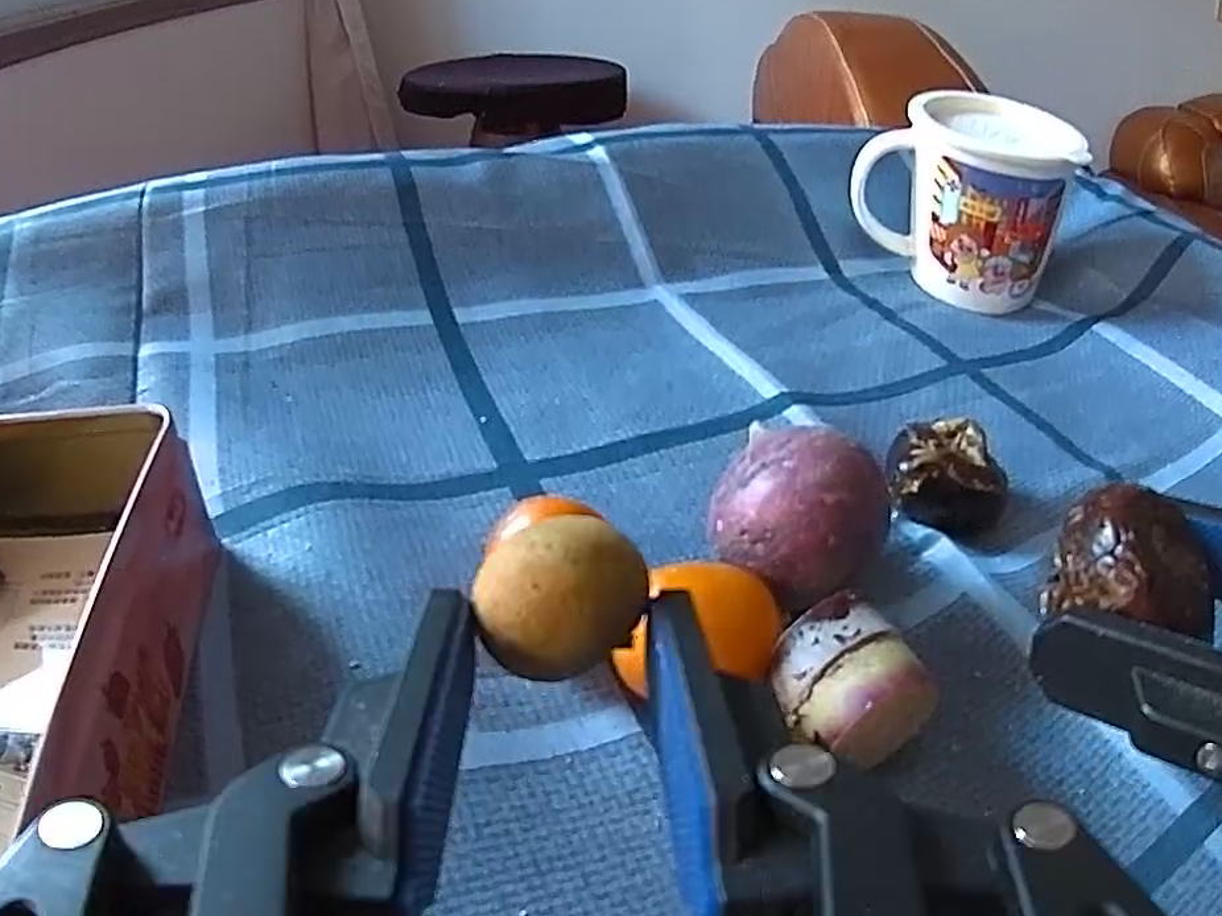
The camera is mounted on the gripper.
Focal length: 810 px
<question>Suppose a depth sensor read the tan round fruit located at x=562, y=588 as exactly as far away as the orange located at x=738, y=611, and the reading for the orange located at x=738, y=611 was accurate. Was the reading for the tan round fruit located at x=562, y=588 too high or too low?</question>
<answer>Too high</answer>
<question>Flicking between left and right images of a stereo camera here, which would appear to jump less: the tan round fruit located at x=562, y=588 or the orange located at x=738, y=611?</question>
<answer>The orange</answer>
